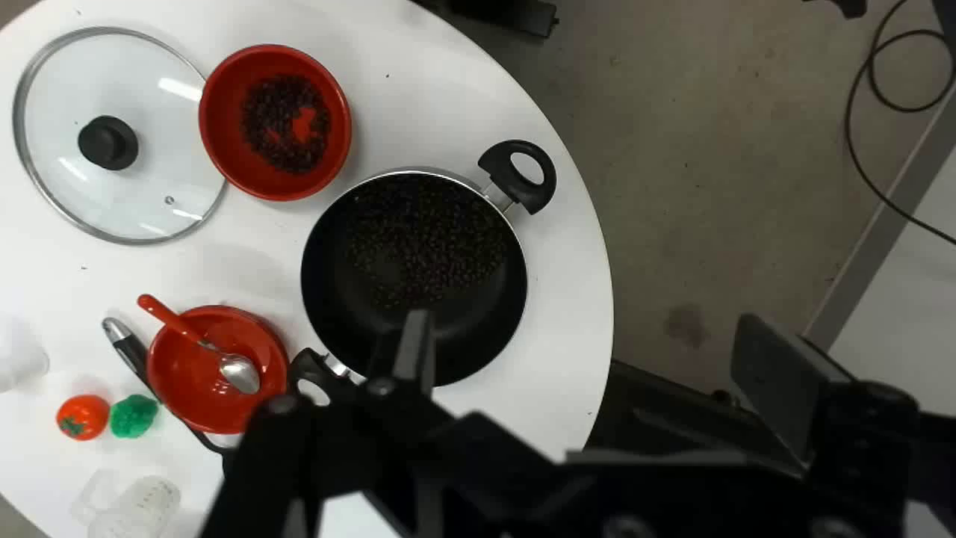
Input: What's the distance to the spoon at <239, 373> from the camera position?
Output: 68.3cm
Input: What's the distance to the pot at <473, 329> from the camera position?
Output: 67.0cm
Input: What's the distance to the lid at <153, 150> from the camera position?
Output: 63.6cm
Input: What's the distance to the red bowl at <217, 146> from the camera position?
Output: 59.2cm
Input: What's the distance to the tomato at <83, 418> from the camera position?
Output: 68.3cm
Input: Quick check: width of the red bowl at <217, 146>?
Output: 16.1cm
